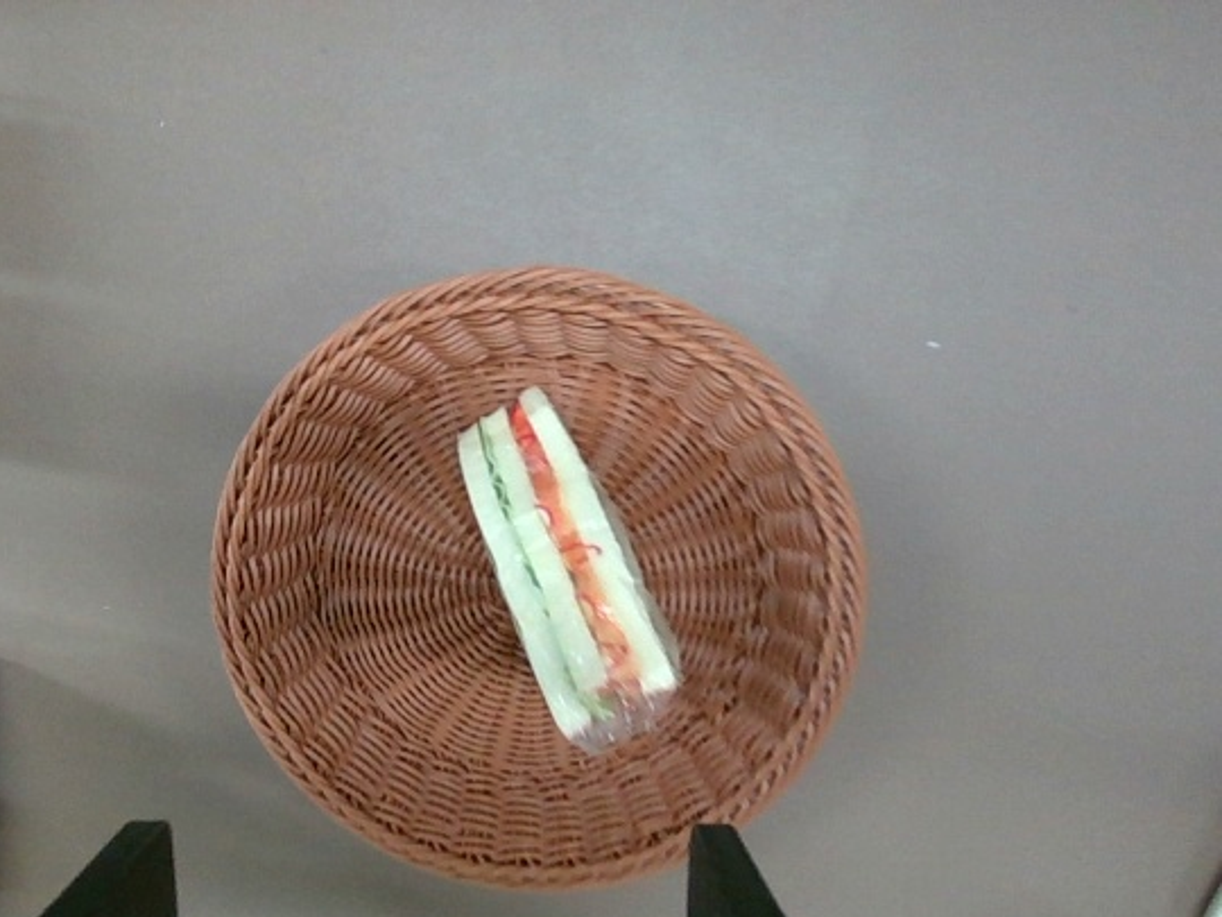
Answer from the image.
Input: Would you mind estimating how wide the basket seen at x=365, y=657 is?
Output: 29.0 cm
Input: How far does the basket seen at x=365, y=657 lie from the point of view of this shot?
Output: 45.5 cm
